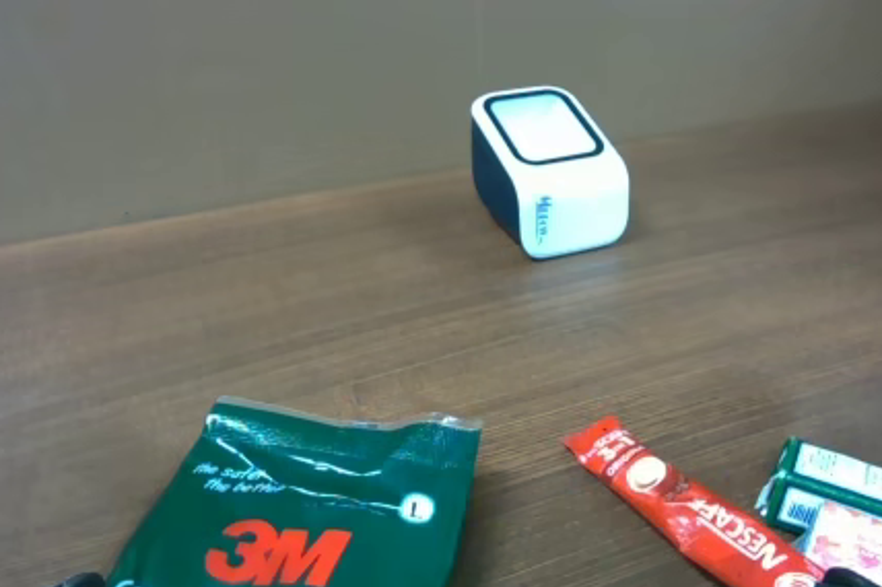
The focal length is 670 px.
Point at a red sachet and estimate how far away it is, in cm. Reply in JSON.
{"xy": [720, 536], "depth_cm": 26.3}
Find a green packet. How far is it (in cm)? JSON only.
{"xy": [281, 577], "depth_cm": 25.5}
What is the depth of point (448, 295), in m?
0.454
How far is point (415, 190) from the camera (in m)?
0.590
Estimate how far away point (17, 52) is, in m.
0.461
